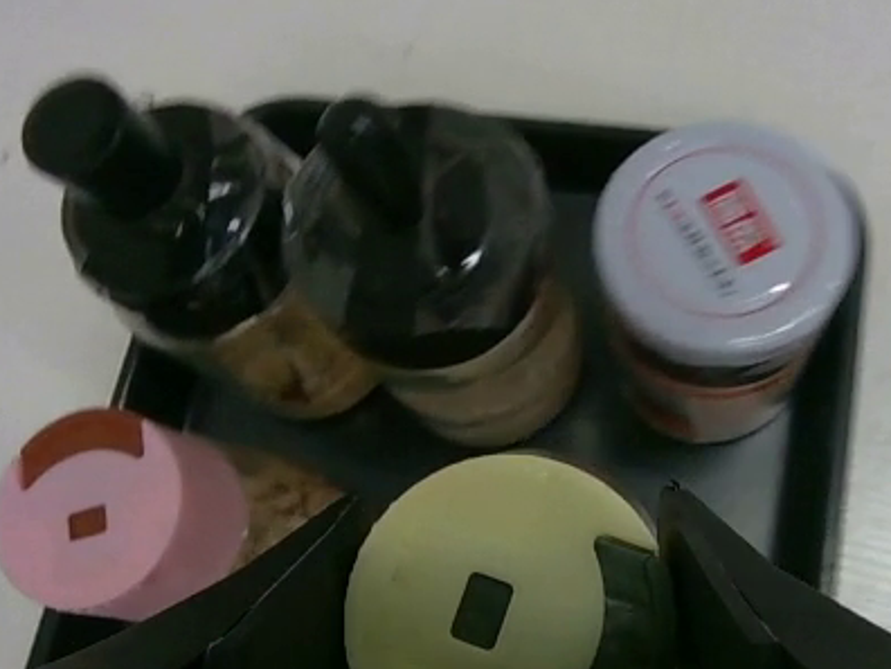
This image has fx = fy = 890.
The white round lid at pixel [725, 233] less wide than 3 centimetres? (Y/N)
N.

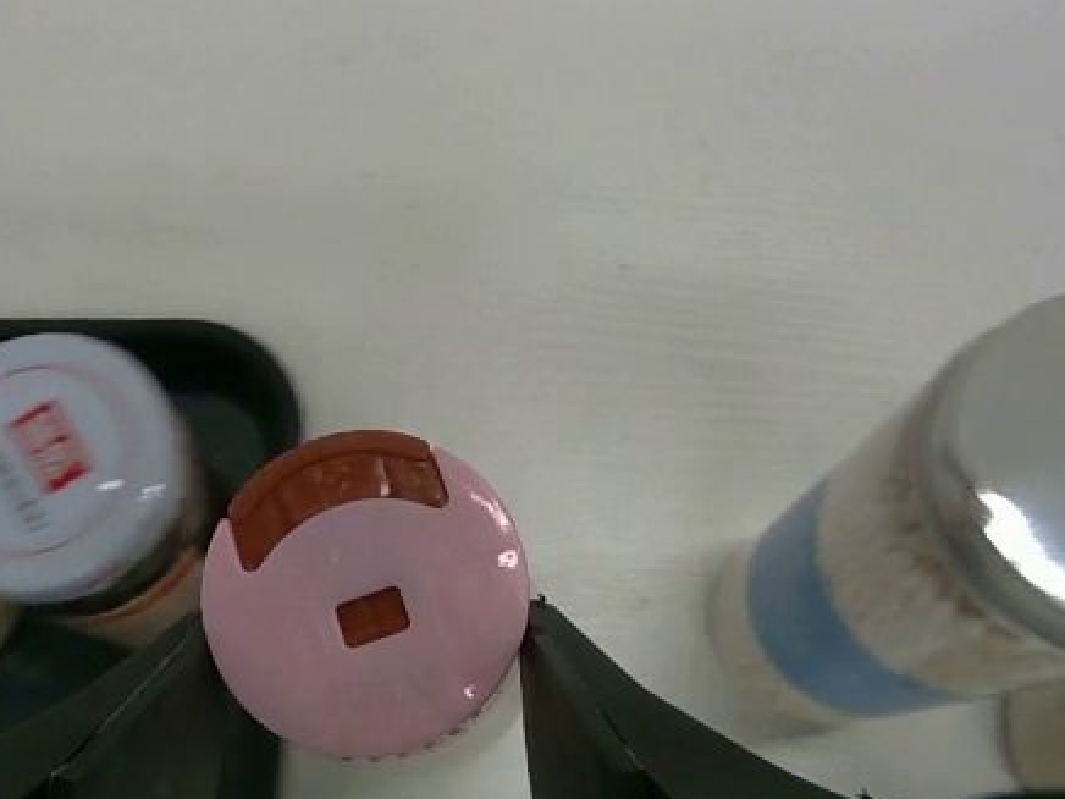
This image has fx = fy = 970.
The small pink-lidded jar at pixel [365, 597] less wide than 2 centimetres? (Y/N)
N.

